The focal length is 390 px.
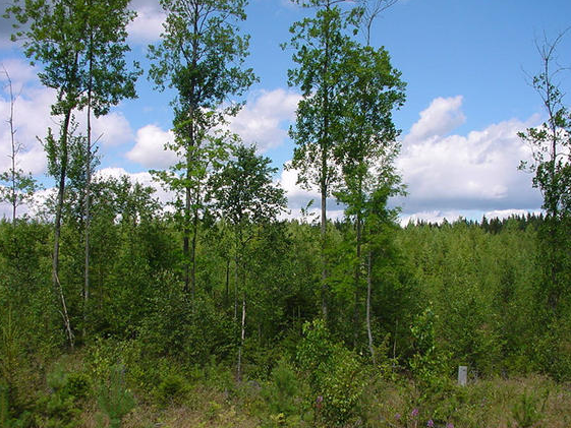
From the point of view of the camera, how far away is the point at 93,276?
714 inches

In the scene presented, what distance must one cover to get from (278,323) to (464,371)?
13053 mm

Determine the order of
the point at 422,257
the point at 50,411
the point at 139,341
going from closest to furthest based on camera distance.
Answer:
the point at 50,411, the point at 139,341, the point at 422,257

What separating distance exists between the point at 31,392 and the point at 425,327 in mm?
5976

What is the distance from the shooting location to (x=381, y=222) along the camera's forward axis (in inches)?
669

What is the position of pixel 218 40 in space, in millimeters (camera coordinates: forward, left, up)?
(16211, 2812, 7282)

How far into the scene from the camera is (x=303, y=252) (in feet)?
73.8

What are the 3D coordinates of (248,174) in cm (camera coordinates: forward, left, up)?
(1882, 179, 193)

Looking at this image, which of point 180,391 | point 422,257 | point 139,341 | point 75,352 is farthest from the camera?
point 422,257

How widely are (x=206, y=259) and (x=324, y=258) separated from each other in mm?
5404

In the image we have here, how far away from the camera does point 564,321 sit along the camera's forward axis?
55.0ft

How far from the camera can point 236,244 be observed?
1705 cm

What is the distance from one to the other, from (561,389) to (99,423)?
36.1ft

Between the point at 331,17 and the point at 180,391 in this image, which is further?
the point at 331,17

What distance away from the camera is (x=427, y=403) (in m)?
6.26

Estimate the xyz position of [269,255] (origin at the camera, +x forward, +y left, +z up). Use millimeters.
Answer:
(18601, 785, -2021)

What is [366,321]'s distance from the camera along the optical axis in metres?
17.8

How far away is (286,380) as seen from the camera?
19.9ft

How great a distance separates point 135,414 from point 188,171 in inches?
374

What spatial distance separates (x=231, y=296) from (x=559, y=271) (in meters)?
16.7

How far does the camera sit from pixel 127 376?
30.0 ft

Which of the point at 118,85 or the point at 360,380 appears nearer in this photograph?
the point at 360,380

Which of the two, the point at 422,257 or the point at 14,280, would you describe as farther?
the point at 422,257
